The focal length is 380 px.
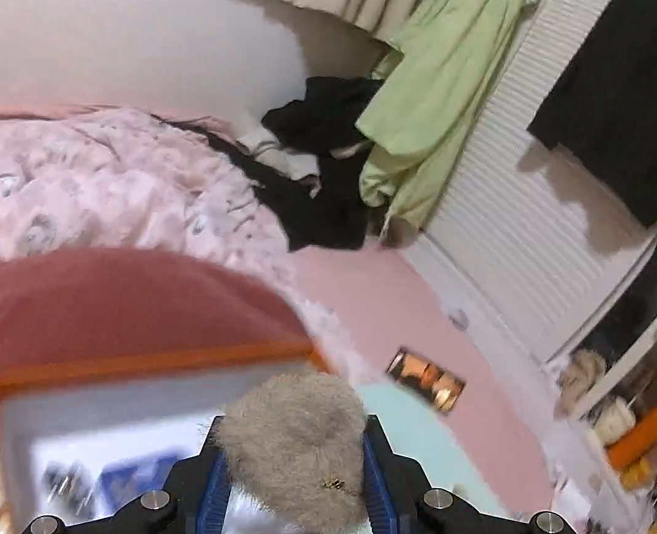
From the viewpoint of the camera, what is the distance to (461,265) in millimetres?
1058

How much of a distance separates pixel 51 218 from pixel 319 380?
1.483ft

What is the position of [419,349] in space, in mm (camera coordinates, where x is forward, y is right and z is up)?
(802, 199, -175)

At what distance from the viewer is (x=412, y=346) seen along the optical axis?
2.614 ft

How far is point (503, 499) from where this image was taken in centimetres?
54.2

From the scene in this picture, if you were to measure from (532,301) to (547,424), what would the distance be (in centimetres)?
31.4

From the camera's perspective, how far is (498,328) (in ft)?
3.094

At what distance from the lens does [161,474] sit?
191 millimetres

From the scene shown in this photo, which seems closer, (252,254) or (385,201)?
(252,254)

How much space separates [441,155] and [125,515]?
1.086 meters

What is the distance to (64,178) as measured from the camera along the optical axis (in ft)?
1.368

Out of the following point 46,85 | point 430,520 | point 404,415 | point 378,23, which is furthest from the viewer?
point 378,23

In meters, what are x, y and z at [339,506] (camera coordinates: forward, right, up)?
(0.088, 0.004, -0.064)

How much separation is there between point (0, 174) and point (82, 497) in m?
0.544

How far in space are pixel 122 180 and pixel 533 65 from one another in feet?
3.494

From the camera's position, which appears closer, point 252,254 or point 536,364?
point 252,254

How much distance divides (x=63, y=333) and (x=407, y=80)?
1036 mm

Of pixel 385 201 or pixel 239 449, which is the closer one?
pixel 239 449

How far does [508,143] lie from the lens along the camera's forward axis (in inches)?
37.31

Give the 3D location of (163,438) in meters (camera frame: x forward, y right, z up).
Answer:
(0.232, -0.117, -0.119)

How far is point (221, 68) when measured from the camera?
1.129 metres

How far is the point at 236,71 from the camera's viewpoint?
3.806 ft

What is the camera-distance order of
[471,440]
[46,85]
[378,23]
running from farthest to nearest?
[378,23]
[46,85]
[471,440]
